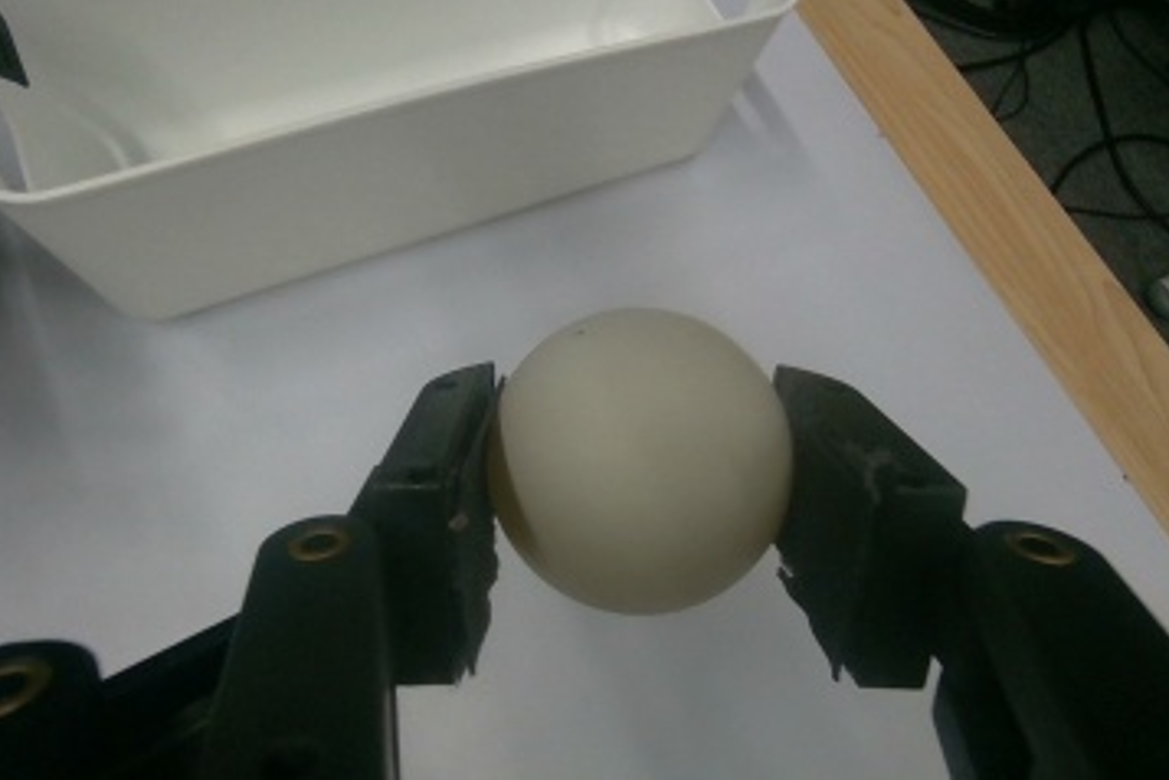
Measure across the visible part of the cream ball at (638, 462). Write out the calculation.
Actual size ≈ 3.6 cm
Endpoints: (505, 462), (790, 462)
Size in pixels = 790 - 505 = 285 px
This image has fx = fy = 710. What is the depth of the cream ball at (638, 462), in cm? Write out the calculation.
Depth = focal length × actual size / size in pixels = 710 × 3.6 / 285 = 9.0 cm
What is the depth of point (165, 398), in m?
0.266
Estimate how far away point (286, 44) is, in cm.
28.9
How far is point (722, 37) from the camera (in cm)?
25.0
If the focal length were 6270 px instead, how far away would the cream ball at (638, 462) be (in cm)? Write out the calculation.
Depth = focal length × actual size / size in pixels = 6270 × 3.6 / 285 = 79.2 cm
